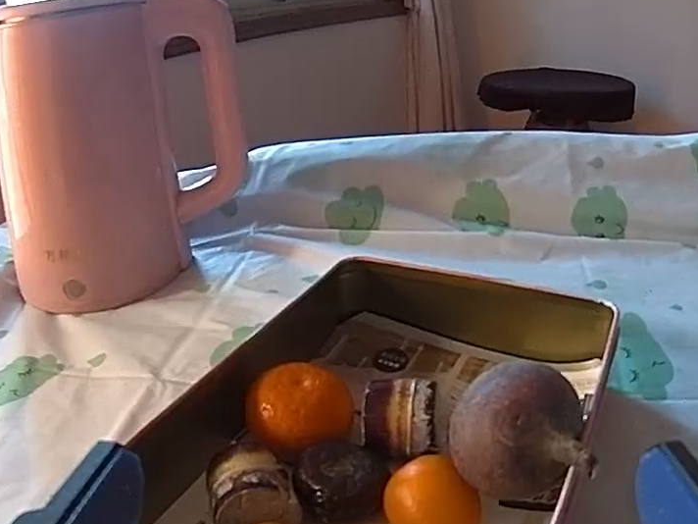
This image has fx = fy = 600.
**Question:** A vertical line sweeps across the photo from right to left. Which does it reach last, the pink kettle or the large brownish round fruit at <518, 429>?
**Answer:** the pink kettle

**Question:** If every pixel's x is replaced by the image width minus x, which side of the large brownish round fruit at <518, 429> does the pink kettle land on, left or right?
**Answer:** right

